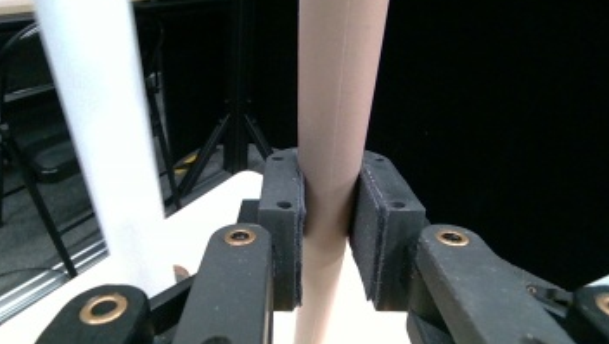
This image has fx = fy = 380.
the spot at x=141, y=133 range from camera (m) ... 0.100
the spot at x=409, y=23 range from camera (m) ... 1.115
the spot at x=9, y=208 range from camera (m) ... 1.355
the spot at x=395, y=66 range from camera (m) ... 1.195
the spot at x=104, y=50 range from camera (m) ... 0.085
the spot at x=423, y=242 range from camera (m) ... 0.074
